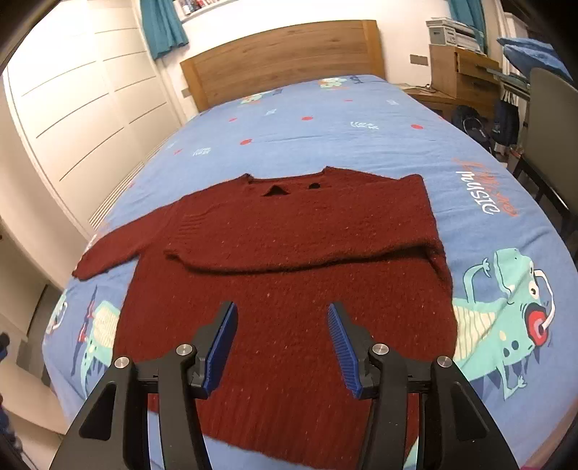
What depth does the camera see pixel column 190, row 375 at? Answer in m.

0.064

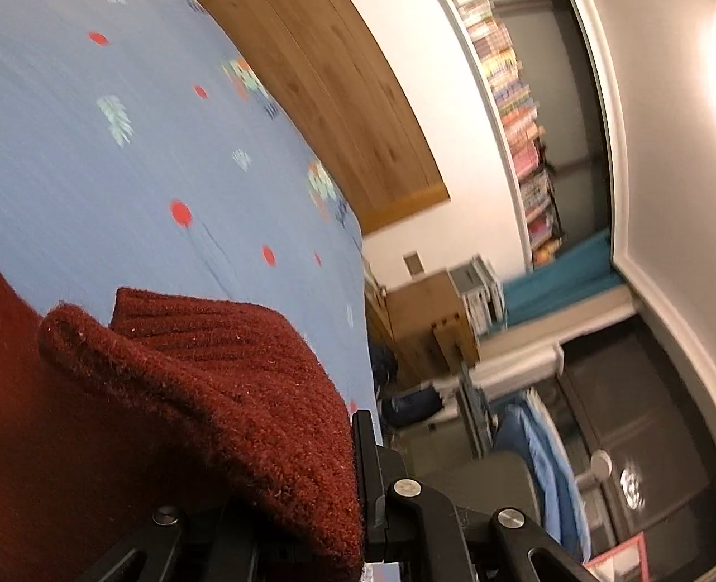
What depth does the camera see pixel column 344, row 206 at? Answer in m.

1.751

